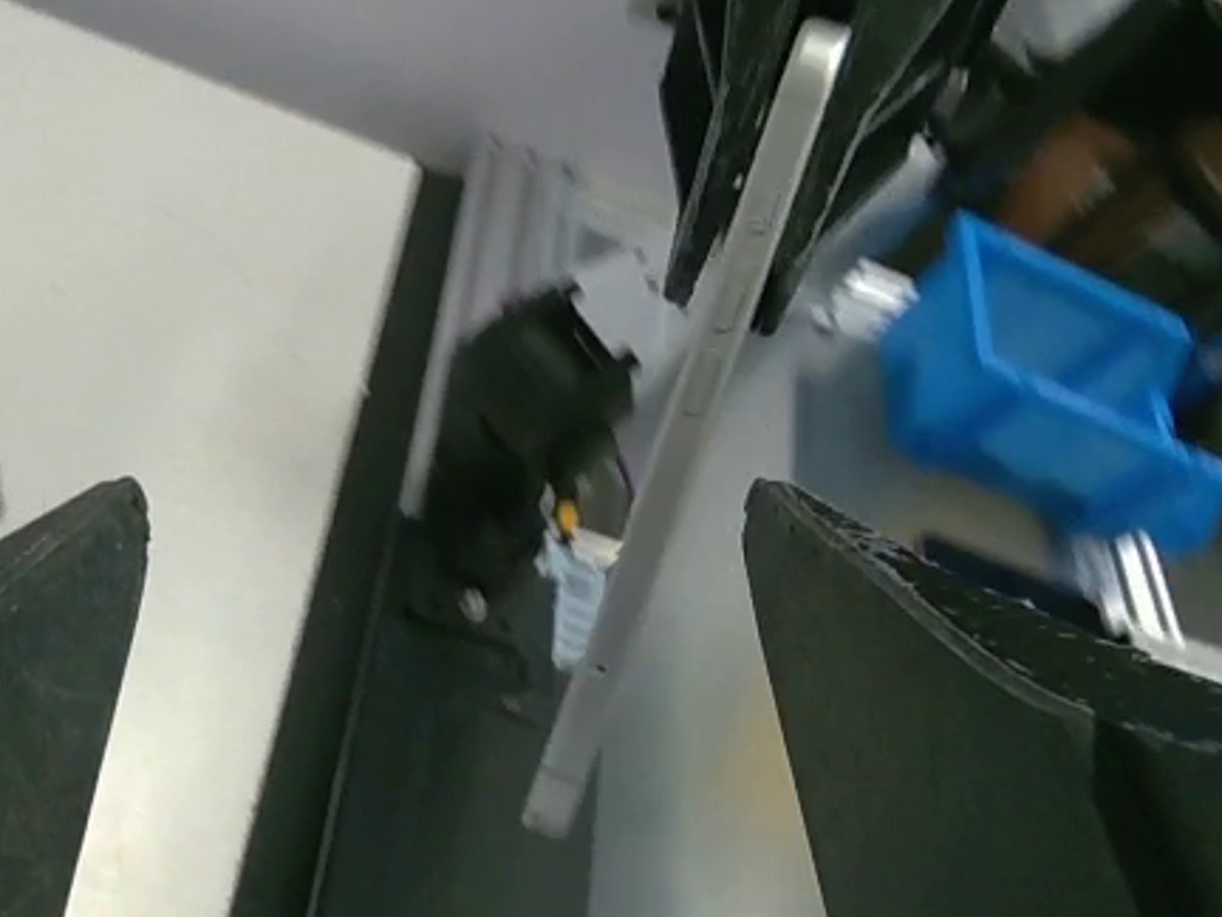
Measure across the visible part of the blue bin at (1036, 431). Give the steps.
True size ~ 17.6 cm
Edges: (1018, 498), (1120, 290)
Size in the image = sqrt((1120 - 1018)**2 + (498 - 290)**2) = 232 px
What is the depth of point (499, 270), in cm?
76.4
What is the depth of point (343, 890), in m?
0.49
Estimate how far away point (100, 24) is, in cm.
79.6
